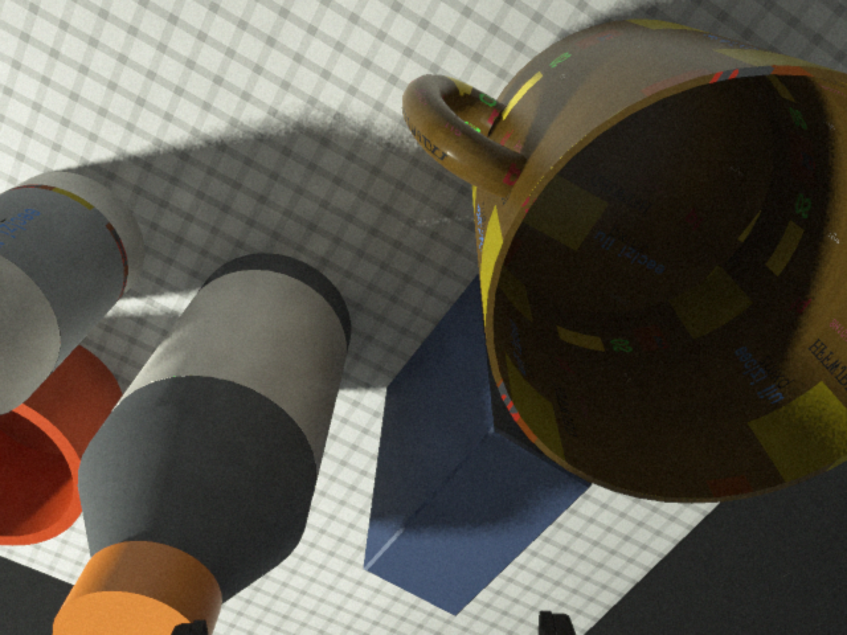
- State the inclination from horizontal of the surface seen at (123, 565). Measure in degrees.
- 90°
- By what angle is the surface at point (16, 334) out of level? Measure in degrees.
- 61°
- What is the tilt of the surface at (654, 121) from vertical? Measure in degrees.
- 90°
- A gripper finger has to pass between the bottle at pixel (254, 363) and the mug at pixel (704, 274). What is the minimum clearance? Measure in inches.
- 2 inches
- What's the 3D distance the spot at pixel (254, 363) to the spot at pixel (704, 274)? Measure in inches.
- 6 inches
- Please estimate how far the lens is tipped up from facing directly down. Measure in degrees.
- 27°
